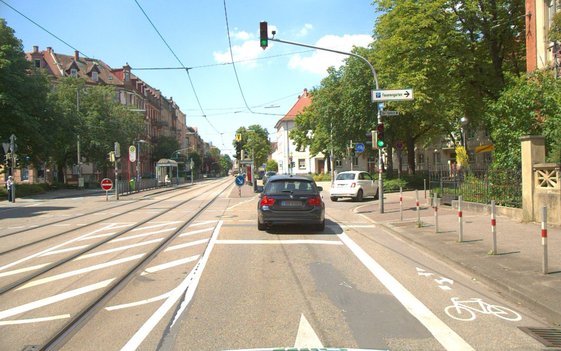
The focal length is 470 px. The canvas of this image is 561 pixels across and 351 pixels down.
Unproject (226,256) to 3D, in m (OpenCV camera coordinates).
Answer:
(-1.07, 1.45, 8.65)

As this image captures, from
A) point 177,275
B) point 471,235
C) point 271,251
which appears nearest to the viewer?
point 177,275

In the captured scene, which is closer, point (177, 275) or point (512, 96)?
point (177, 275)

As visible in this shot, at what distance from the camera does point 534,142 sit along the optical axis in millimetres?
11747

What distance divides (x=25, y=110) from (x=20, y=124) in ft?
12.2

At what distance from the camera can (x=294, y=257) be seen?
8.48 m

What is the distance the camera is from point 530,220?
38.4 ft

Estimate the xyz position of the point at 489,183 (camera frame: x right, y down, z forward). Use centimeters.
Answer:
(609, 31, 1406)

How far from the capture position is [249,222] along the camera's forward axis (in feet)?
46.6

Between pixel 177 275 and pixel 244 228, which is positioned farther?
pixel 244 228

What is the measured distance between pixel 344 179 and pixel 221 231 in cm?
1263

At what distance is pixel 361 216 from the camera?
16.3 metres

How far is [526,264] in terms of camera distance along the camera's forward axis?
706cm

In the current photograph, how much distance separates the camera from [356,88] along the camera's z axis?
34.9 metres

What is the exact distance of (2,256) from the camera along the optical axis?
29.4 ft

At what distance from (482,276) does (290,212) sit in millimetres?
5122

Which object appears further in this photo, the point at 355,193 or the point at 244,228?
the point at 355,193

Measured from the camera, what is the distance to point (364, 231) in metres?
11.9

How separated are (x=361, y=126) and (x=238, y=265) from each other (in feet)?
105

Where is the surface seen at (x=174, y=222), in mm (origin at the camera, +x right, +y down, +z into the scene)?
(-3385, 1448, 14467)

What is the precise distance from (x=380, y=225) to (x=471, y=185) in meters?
4.51

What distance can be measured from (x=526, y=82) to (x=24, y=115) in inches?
1413

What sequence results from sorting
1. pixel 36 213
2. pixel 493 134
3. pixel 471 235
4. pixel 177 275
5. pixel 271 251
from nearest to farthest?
pixel 177 275 → pixel 271 251 → pixel 471 235 → pixel 493 134 → pixel 36 213
